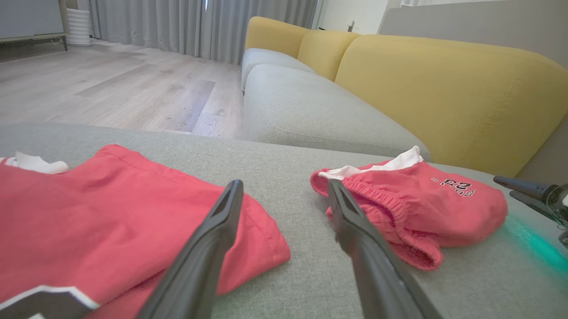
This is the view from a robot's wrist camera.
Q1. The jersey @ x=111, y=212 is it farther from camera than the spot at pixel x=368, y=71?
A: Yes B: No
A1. B

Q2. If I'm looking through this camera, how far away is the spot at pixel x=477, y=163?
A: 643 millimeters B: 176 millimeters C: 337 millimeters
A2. A

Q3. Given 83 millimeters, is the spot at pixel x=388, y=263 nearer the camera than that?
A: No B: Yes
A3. B

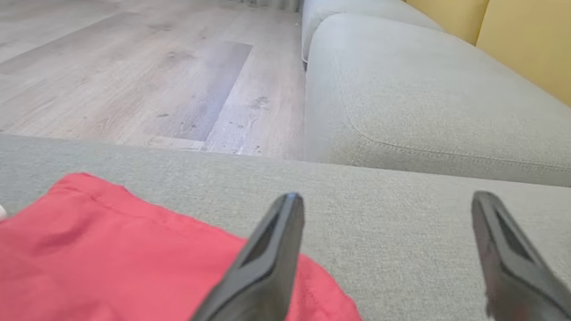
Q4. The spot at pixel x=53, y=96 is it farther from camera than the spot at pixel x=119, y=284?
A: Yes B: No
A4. A

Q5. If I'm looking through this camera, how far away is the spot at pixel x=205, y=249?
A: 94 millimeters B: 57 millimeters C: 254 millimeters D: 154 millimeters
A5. C

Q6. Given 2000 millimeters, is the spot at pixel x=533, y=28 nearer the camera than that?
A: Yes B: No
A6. A

